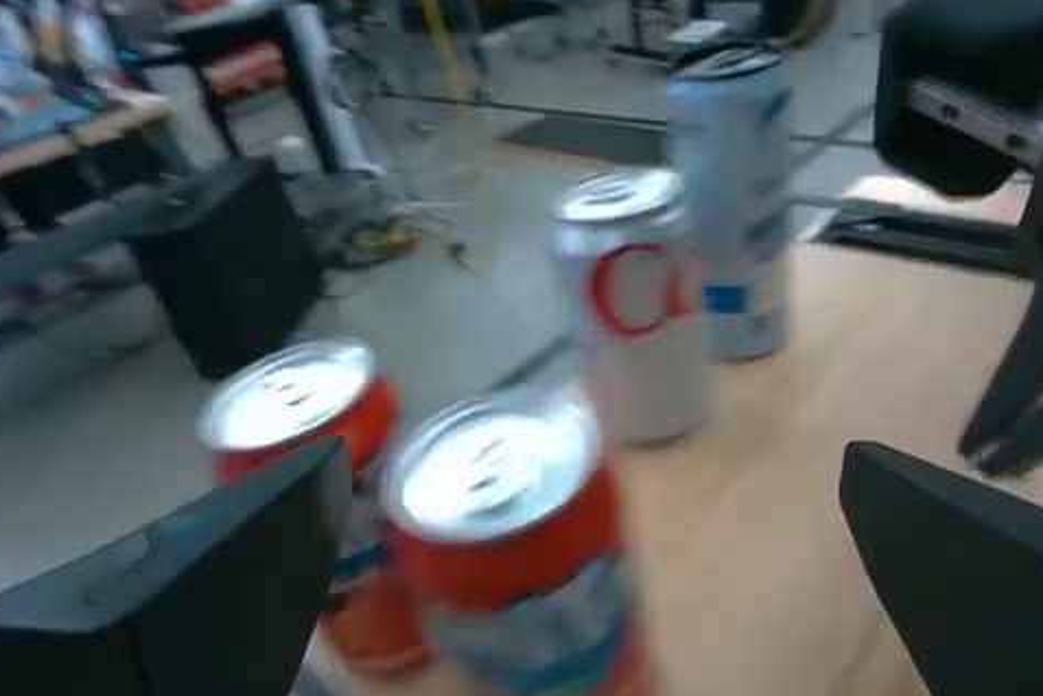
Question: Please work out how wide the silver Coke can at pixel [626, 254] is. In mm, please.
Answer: Roughly 57 millimetres.

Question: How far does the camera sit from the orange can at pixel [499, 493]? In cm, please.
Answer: About 17.6 centimetres from the camera.

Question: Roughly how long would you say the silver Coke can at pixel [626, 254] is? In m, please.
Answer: Best guess, 0.125 metres.

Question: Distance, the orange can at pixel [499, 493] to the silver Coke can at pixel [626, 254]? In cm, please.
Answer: About 14.5 centimetres, straight-line.

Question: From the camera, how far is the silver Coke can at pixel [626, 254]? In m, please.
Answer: I'd estimate 0.292 metres.

